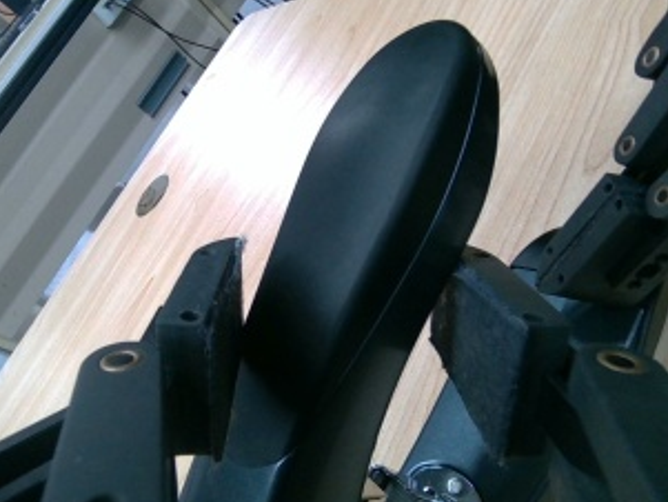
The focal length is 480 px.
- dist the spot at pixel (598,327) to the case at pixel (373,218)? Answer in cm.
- 10.3 centimetres
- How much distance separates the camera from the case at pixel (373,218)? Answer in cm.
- 7.8 centimetres
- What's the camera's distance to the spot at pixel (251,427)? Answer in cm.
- 8.3 centimetres
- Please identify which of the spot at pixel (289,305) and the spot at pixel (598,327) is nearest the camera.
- The spot at pixel (289,305)
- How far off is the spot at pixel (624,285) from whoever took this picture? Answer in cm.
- 14.1 centimetres
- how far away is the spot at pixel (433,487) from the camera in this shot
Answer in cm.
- 15.6 centimetres
